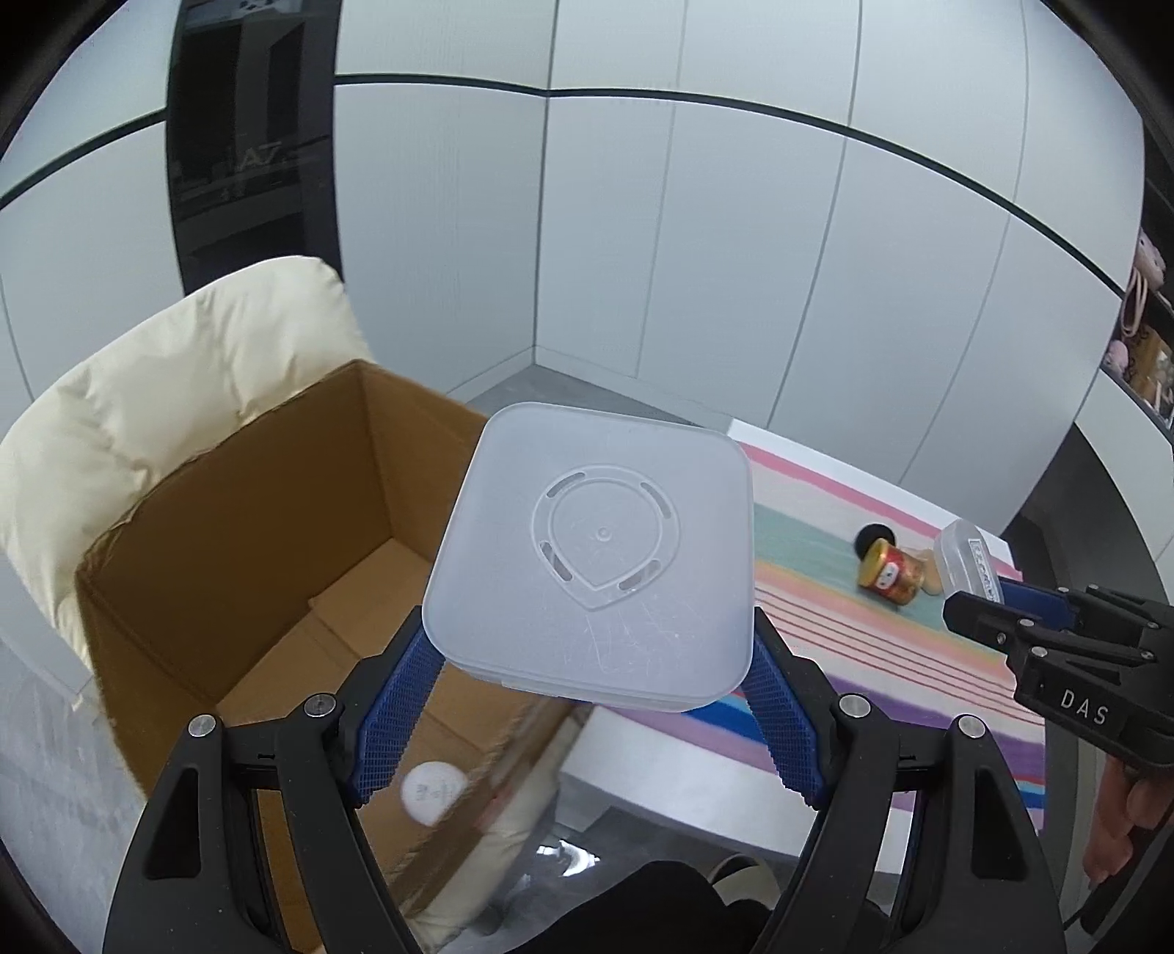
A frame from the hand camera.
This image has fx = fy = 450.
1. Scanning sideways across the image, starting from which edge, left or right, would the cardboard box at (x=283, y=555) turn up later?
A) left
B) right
B
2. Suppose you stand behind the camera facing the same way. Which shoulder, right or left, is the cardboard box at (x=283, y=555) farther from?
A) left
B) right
B
